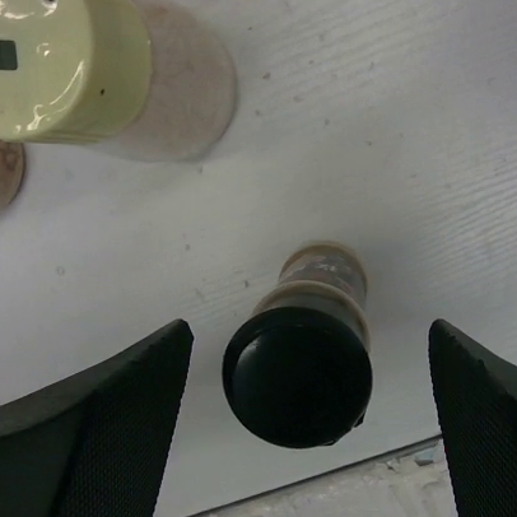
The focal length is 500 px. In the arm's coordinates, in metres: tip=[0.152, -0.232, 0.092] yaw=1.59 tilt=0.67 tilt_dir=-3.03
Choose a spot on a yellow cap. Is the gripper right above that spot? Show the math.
Yellow cap: pixel (10, 49)
Going straight down, the gripper lands at: (302, 357)
Error right in the image ≈ -0.063 m
Error up in the image ≈ 0.080 m
Image right, in the arm's axes = (cos(yaw), sin(yaw)) = (cos(1.59), sin(1.59)) = (-0.019, 1.000)
Image up, in the arm's axes = (-sin(yaw), cos(yaw)) = (-1.000, -0.019)
Move = error right × image right + error up × image up = -0.063 × (-0.019, 1.000) + 0.080 × (-1.000, -0.019) = (-0.079, -0.065) m
New position = tip + move = (0.152, -0.232) + (-0.079, -0.065) = (0.073, -0.297) m
Distance to move = √((-0.079)² + (-0.065)²) = 0.102 m
Lined up (within 0.02 m)? 0.102 ≥ 0.02, so no
